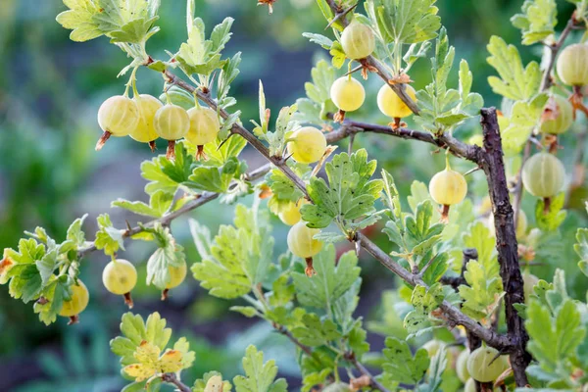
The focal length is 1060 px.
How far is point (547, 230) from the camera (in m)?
0.486
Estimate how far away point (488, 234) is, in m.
0.445
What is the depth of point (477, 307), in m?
0.407
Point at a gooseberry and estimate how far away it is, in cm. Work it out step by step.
Location: (146, 119)
Endpoints: (147, 94), (151, 149)
Apparent span = √((151 - 147)² + (149 - 94)²) = 55 px
Physical span ≈ 2.0 cm
Distance = focal length · physical span / apparent span = 1060 · 2.0 / 55 = 38.5 cm
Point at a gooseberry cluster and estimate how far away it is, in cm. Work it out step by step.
Location: (157, 122)
Endpoints: (98, 114), (220, 129)
Apparent span = √((220 - 98)² + (129 - 114)²) = 123 px
Physical span ≈ 4.5 cm
Distance = focal length · physical span / apparent span = 1060 · 4.5 / 123 = 38.8 cm
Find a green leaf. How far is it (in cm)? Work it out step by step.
Location: (237, 256)
Endpoints: (213, 295), (264, 214)
Apparent span = √((264 - 213)² + (295 - 214)²) = 96 px
Physical span ≈ 4.3 cm
Distance = focal length · physical span / apparent span = 1060 · 4.3 / 96 = 47.5 cm
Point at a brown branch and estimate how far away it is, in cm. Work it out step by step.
Location: (505, 243)
Endpoints: (489, 110), (522, 386)
Apparent span = √((522 - 489)² + (386 - 110)²) = 278 px
Physical span ≈ 10.6 cm
Distance = focal length · physical span / apparent span = 1060 · 10.6 / 278 = 40.4 cm
